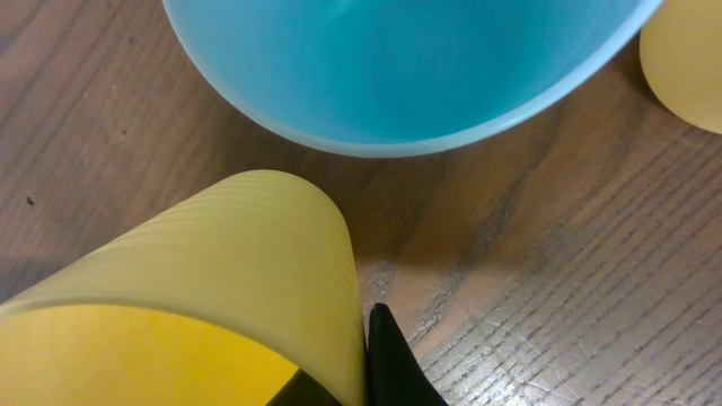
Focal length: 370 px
Q: So how far away from us is the spot at (94, 131) in this picture (centimetres)? Answer in JSON.
A: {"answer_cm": 17.2}
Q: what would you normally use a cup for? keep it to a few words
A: holding drinks
Q: camera to the pale cup @ (689, 51) distance pls
Measure in centimetres. Answer in JSON.
A: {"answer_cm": 10.3}
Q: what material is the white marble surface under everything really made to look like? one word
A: wood
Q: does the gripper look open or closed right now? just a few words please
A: closed on something
Q: The teal cup @ (407, 68) to the pale cup @ (689, 51), how far (centimetres)? Answer in JSON.
A: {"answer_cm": 8.1}
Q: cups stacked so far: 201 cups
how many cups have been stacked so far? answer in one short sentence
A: 201 cups have been stacked so far.
